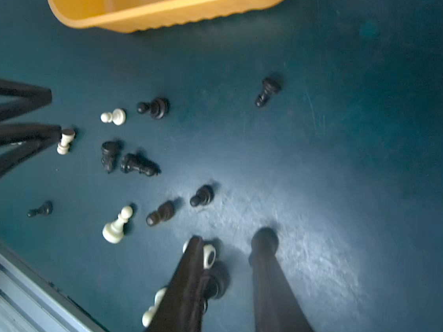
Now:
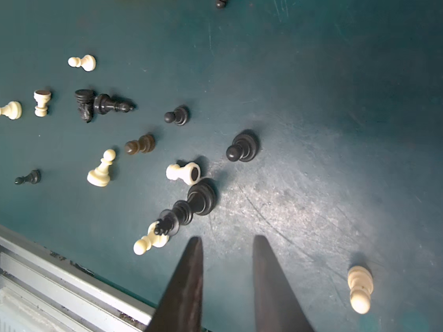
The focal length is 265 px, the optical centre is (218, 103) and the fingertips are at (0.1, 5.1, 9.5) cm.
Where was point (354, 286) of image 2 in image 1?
out of view
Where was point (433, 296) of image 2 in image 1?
out of view
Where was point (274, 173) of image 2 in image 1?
[288, 276]
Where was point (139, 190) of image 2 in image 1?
[150, 252]
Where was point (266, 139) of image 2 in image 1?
[284, 241]
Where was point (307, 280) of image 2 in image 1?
out of view
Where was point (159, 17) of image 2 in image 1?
[197, 94]
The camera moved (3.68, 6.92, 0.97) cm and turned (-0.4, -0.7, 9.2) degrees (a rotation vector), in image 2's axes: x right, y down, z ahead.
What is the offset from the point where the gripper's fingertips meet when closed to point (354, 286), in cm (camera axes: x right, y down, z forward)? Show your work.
Same point in image 1: out of view, so can't triangulate
Depth ≈ 17.2 cm
Right of the camera ≈ 8.8 cm
Down from the camera ≈ 11.1 cm
From the fingertips = (right, down, depth) - fingertips = (8.8, 11.1, 17.2) - (0.1, 5.1, 9.5) = (8.7, 6.0, 7.7) cm
Would the fingertips close on that exact spot? no
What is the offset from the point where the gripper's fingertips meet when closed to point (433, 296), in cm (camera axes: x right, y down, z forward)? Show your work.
Same point in image 1: out of view, so can't triangulate
Depth ≈ 16.8 cm
Right of the camera ≈ 13.6 cm
Down from the camera ≈ 11.5 cm
From the fingertips = (right, down, depth) - fingertips = (13.6, 11.5, 16.8) - (0.1, 5.1, 9.5) = (13.5, 6.4, 7.3) cm
Would the fingertips close on that exact spot? no
